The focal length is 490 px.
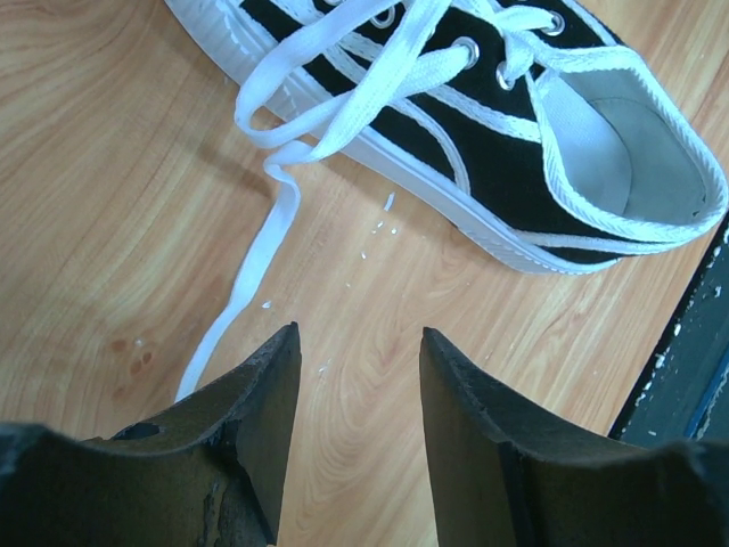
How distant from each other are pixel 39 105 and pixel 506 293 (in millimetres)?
216

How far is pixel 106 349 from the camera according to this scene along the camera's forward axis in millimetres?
185

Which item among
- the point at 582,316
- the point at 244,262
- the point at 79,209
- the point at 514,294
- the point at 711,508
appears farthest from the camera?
the point at 582,316

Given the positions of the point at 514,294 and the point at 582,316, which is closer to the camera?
the point at 514,294

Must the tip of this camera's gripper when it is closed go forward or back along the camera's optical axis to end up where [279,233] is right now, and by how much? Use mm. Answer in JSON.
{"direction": "forward", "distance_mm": 55}

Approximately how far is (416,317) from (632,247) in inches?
3.88

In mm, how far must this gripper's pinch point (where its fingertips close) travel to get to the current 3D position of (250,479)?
73

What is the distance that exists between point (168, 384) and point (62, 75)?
0.118m

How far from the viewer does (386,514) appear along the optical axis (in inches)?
9.88

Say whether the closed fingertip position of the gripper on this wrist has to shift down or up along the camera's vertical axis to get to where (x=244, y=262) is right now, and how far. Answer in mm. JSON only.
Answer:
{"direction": "up", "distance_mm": 23}

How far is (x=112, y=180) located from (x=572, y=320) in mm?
241

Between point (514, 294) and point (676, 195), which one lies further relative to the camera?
point (514, 294)

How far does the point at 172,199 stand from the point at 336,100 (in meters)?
0.079

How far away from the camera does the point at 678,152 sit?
18.3cm

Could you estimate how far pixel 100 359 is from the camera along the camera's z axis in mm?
185

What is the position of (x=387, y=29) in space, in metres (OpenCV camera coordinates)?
(0.007, -0.074, 0.150)

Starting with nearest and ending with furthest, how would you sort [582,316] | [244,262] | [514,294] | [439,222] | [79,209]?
[79,209]
[244,262]
[439,222]
[514,294]
[582,316]

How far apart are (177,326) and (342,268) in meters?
0.072

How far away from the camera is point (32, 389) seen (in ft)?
0.582

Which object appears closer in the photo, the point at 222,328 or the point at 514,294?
the point at 222,328

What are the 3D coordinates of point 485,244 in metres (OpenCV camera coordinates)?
(0.055, -0.013, 0.225)

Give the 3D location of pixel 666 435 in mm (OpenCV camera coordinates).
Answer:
(206, 111, 332)

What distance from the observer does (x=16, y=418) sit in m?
0.177

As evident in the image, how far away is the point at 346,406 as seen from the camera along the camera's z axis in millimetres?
231

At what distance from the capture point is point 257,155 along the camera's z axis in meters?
0.195

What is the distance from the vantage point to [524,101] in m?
0.153

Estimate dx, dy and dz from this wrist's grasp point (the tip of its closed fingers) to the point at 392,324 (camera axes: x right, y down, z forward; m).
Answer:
(0.015, 0.005, 0.083)
